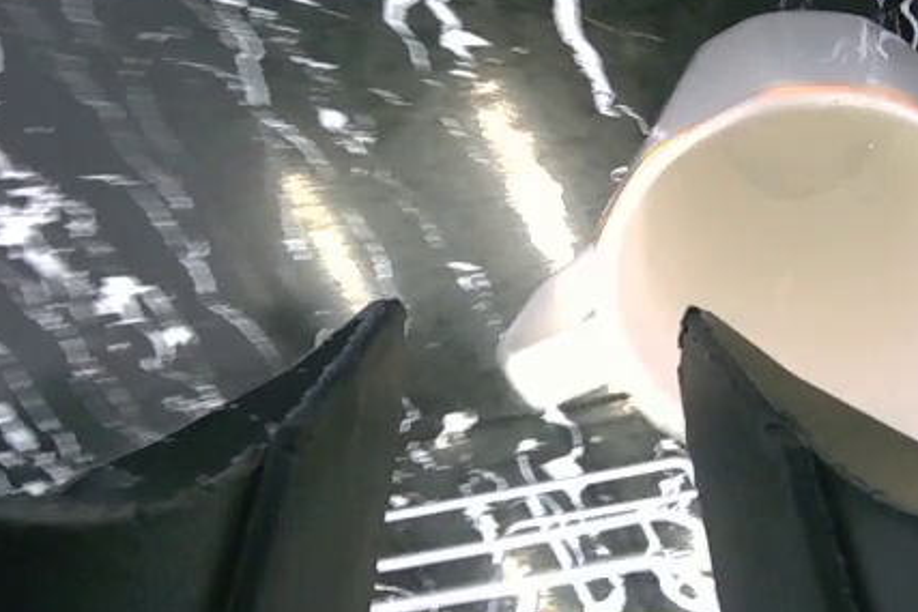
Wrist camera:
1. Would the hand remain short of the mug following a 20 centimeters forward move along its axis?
No
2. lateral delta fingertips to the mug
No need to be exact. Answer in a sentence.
It comes to 8 centimeters to the right.
